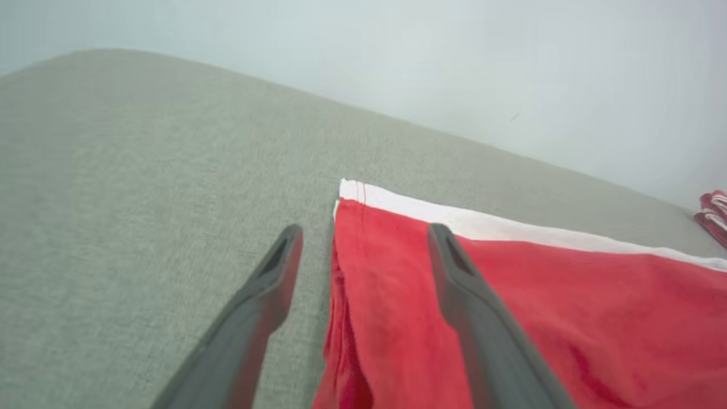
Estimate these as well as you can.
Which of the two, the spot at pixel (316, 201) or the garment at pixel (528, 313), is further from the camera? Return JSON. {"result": "spot at pixel (316, 201)"}
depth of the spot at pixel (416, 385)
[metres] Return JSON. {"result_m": 0.131}
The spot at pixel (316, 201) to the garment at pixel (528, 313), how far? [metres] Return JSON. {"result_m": 0.151}
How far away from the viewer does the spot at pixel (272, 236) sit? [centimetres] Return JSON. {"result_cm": 19.2}
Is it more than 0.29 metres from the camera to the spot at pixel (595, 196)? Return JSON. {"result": true}
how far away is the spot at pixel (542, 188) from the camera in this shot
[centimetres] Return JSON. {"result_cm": 33.6}
